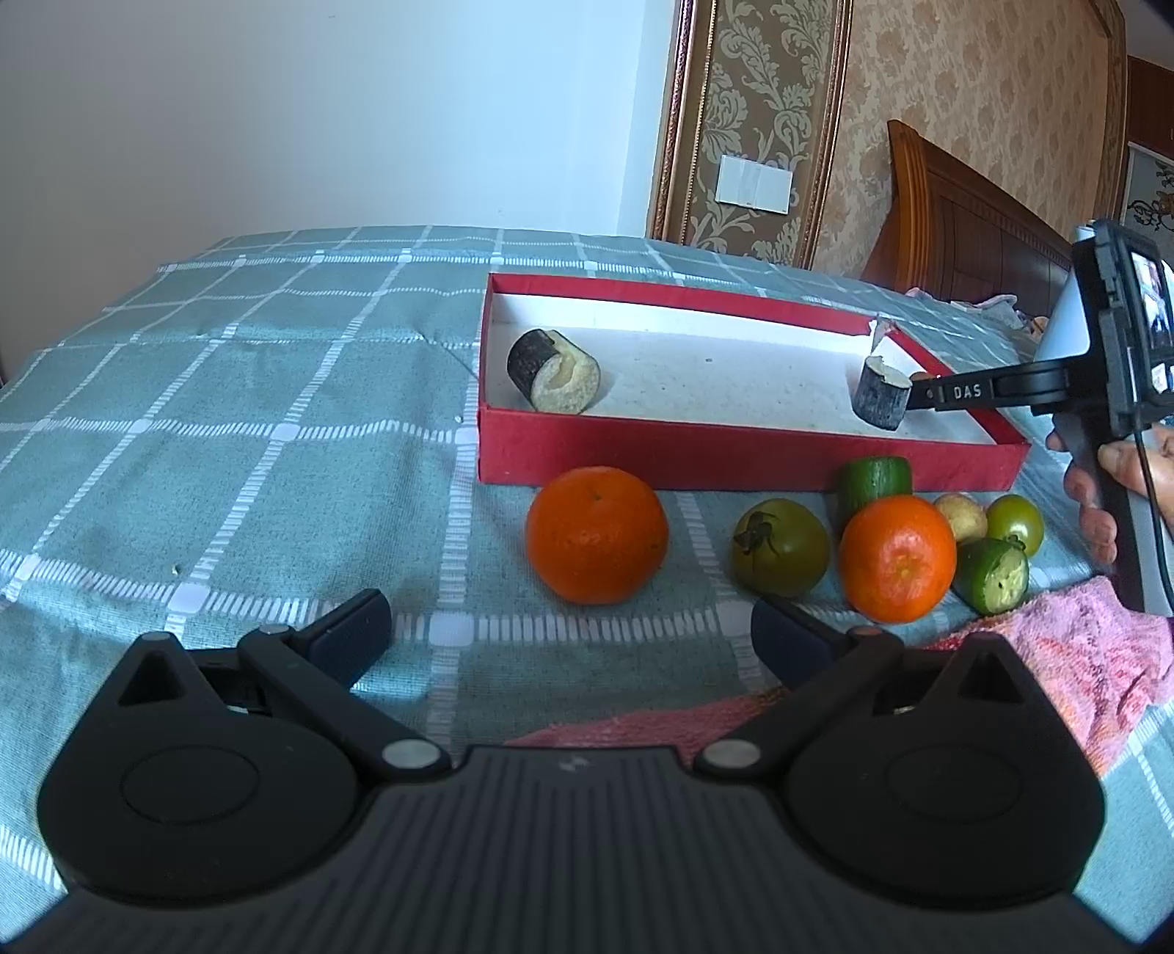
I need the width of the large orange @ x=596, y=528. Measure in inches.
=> I'd say 1.7 inches.
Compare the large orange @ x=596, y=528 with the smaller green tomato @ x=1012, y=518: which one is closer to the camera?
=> It's the large orange.
